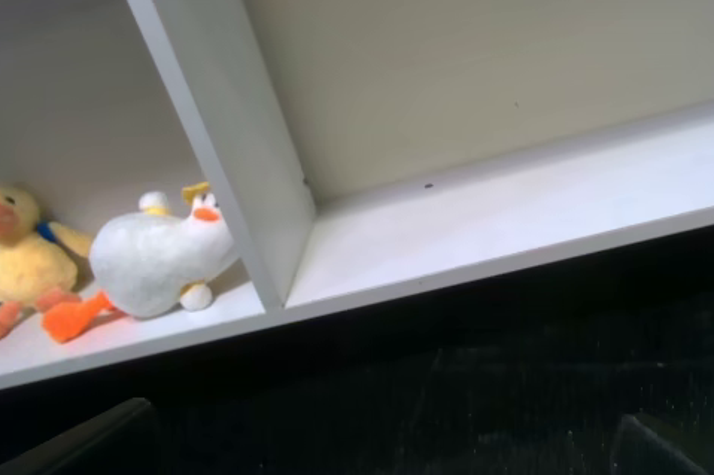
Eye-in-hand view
**Question:** Suppose the yellow duck gets bumped leftward in the photo. Does that move it toward the centre?
**Answer:** no

**Question:** If a grasp were aimed at the exact centre of this view, on which side of the yellow duck would the gripper close, left or right?
**Answer:** right

